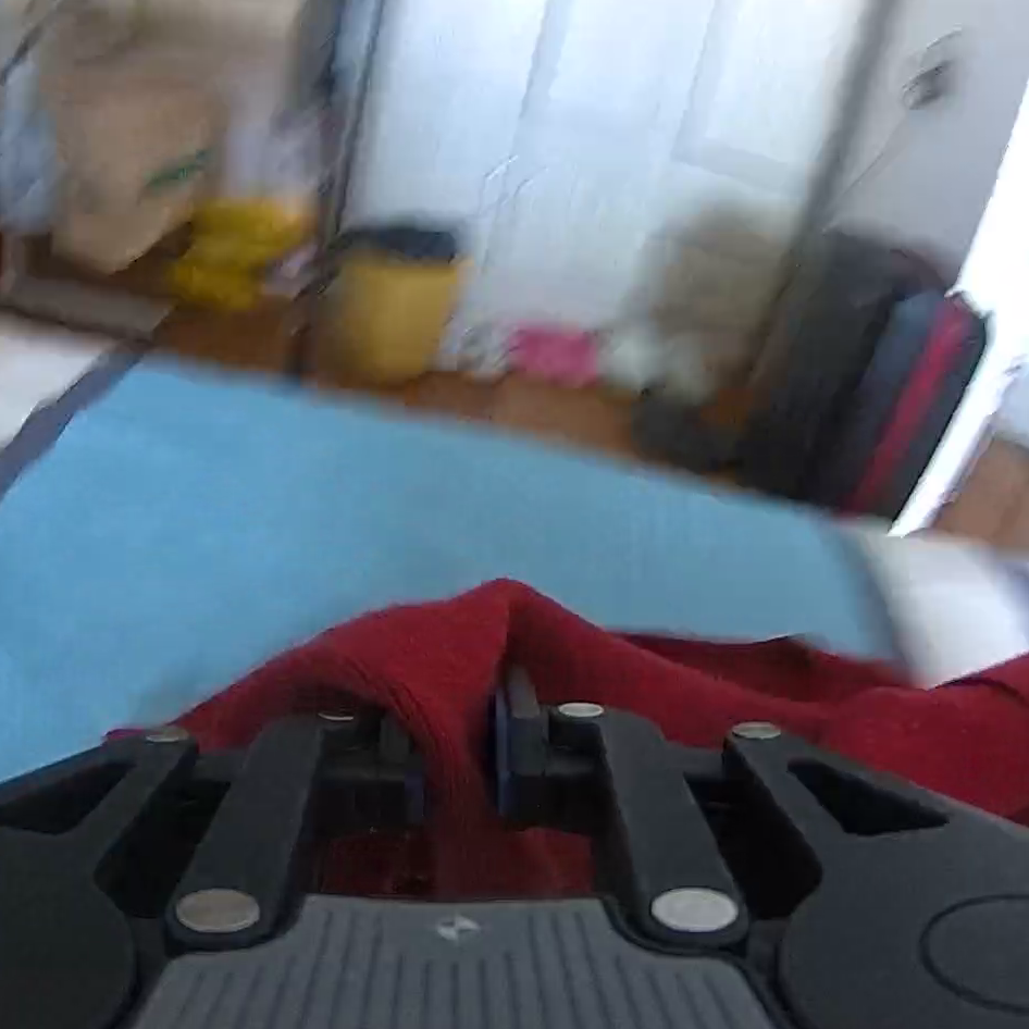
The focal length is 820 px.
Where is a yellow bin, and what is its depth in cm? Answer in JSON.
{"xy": [394, 297], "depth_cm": 138.9}
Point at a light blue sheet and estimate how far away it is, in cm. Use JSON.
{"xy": [200, 523], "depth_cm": 39.3}
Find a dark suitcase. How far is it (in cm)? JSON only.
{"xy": [931, 346], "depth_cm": 101.1}
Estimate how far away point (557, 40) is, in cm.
146.2
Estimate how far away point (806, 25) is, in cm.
145.3
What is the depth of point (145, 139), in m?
1.244
